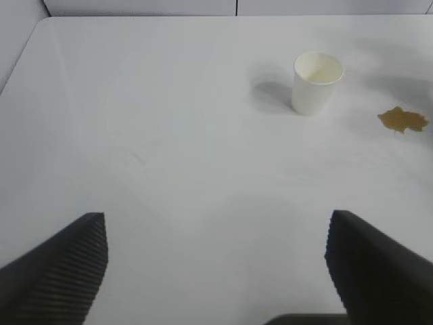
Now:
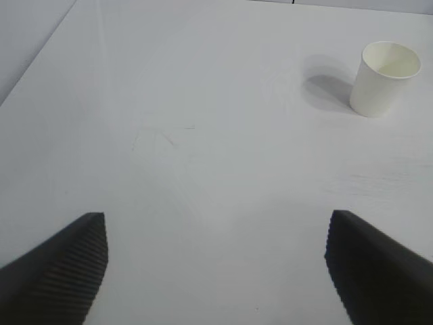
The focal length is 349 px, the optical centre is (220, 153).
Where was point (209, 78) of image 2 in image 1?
[165, 95]
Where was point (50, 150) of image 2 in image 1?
[26, 181]
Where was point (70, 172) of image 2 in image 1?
[48, 199]
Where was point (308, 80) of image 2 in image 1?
[255, 87]
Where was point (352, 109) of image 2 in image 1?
[294, 110]
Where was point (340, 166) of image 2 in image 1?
[287, 163]
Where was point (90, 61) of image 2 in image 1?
[51, 90]
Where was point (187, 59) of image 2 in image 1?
[143, 78]
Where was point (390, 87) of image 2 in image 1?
[321, 91]
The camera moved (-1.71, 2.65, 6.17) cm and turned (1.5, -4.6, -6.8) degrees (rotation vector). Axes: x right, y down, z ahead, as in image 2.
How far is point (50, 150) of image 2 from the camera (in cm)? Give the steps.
Match in image 1: (26, 181)
Lens distortion: small
Without the rotation = (26, 181) rotated by (-1.5, 4.6, 6.8) degrees = (58, 168)
Parallax in y = 168 - 150 = 18 px
Pixels from centre = 168 - 153 = 15 px
Depth = (focal length * move down - pixels from centre * move ahead) / parallax = (349 * 2.65 - 15 * 6.17) / 18 = (924.85 - 92.55) / 18 = 832.3 / 18 = 46.2 cm
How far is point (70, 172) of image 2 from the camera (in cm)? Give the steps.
Match in image 1: (48, 199)
Lens distortion: small
Without the rotation = (48, 199) rotated by (-1.5, 4.6, 6.8) degrees = (77, 188)
Parallax in y = 188 - 172 = 16 px
Pixels from centre = 188 - 153 = 35 px
Depth = (focal length * move down - pixels from centre * move ahead) / parallax = (349 * 2.65 - 35 * 6.17) / 16 = (924.85 - 215.95) / 16 = 708.9 / 16 = 44.3 cm
